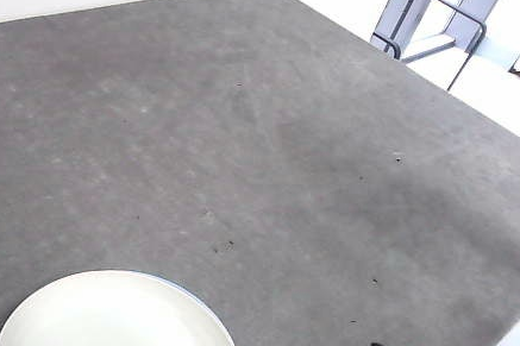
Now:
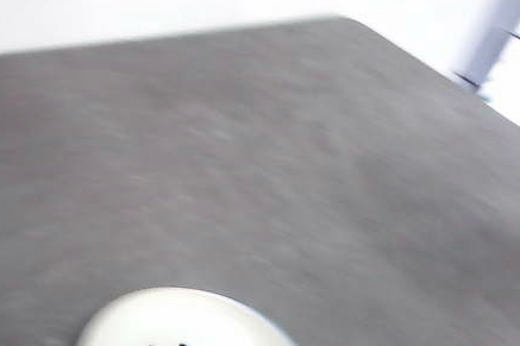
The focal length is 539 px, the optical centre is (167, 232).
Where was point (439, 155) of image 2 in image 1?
[355, 115]
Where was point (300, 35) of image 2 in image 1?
[217, 2]
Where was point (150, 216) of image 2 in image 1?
[69, 199]
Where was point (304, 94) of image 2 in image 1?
[222, 63]
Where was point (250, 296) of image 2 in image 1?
[174, 271]
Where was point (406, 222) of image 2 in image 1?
[325, 184]
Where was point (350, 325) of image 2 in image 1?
[273, 289]
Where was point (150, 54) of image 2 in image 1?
[63, 30]
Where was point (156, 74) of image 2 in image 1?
[70, 51]
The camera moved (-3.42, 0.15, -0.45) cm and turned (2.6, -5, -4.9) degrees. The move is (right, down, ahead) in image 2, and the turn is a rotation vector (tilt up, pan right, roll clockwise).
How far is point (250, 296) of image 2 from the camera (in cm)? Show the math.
Match in image 1: (174, 271)
Lens distortion: small
Without the rotation = (174, 271) rotated by (-2.6, 5, 4.9) degrees = (217, 298)
Parallax in x = 217 - 250 = -33 px
Pixels from centre = 217 - 167 = 50 px
Depth = (focal length * move right - pixels from centre * move ahead) / parallax = (539 * (-3.42) - 50 * (-0.45)) / (-33) = (-1843.38 - (-22.5)) / (-33) = -1820.88 / (-33) = 55.2 cm
